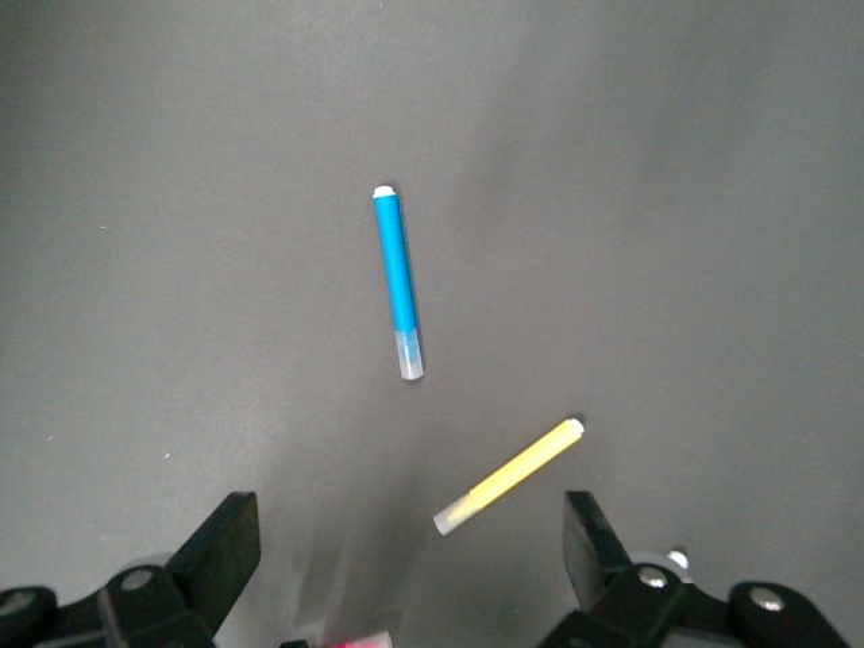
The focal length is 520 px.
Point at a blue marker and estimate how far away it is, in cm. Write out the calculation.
Position in the image: (385, 201)
Edges: (383, 187), (414, 378)
Apparent size = √((414 - 383)² + (378 - 187)²) = 193 px
Physical size ≈ 13.3 cm
Distance from the camera = focal length × physical size / apparent size = 520 × 13.3 / 193 = 35.8 cm
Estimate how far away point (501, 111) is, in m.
0.348
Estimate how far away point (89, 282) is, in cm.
35.3
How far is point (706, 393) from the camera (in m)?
0.394
